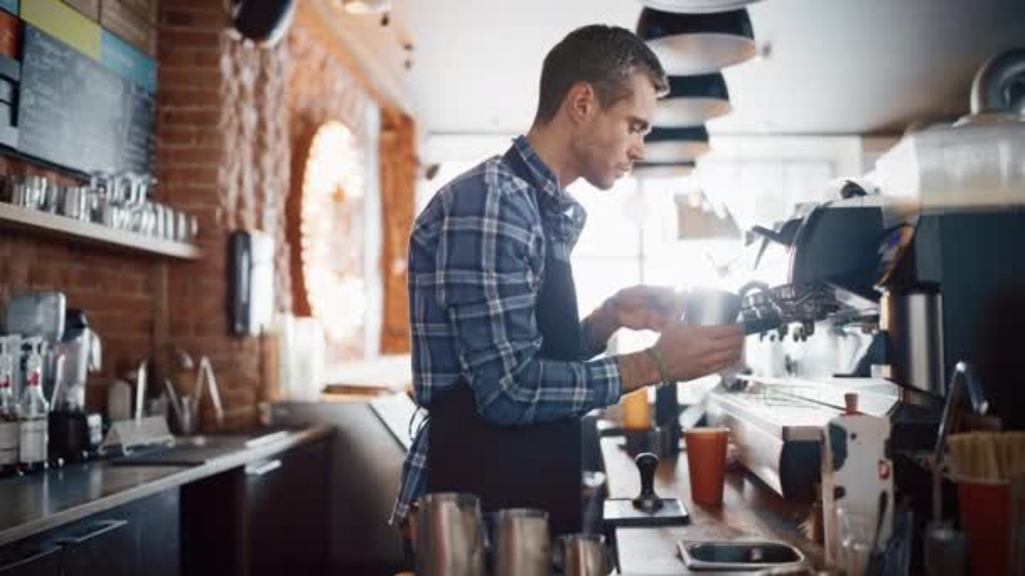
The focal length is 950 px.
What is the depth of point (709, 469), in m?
1.926
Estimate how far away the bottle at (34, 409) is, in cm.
266.6
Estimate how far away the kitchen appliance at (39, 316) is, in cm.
280.3
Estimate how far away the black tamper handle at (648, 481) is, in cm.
181.2
